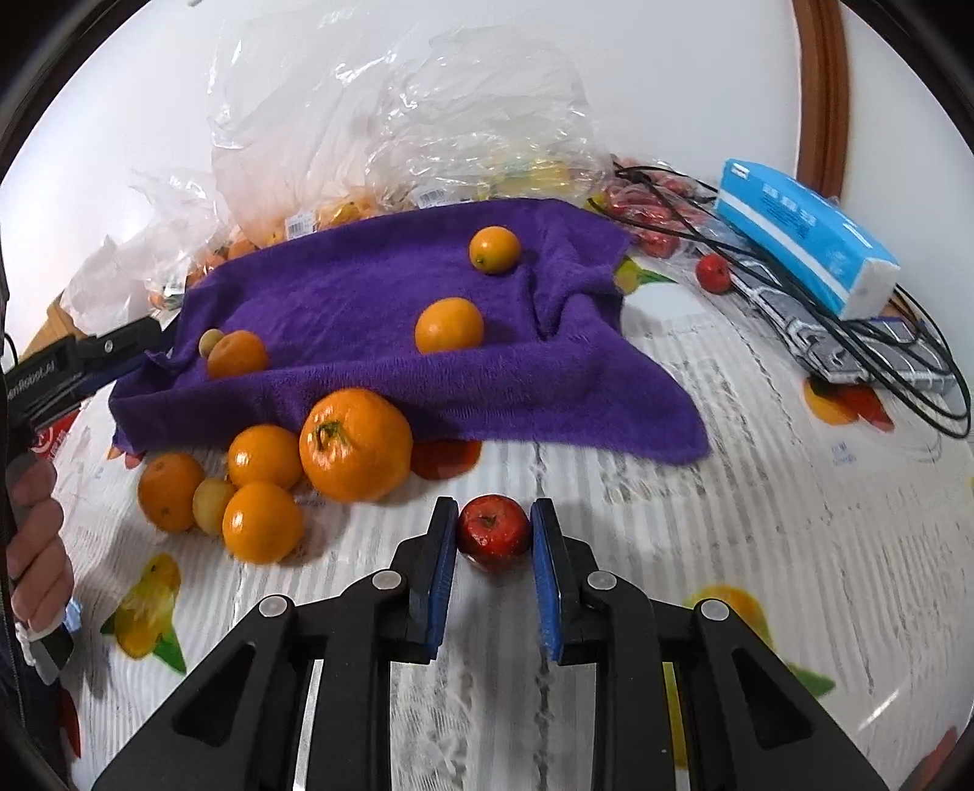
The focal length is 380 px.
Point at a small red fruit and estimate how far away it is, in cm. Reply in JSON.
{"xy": [492, 528], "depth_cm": 10.1}
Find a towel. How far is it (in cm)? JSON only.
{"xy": [336, 300], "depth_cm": 25.0}
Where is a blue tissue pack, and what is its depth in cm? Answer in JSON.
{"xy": [783, 229], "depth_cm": 18.8}
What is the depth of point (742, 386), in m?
0.158
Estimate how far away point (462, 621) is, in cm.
10.9
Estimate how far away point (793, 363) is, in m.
0.161
